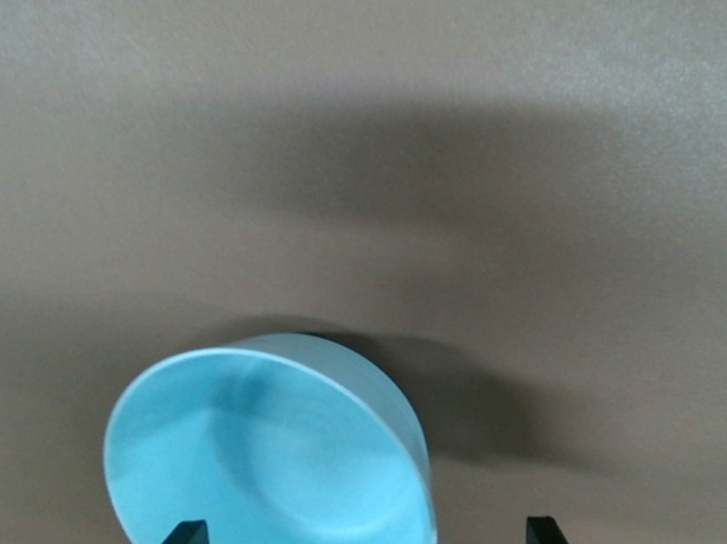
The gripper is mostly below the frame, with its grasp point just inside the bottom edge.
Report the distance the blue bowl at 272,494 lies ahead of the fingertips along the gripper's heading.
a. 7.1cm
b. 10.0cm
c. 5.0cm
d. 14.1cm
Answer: a
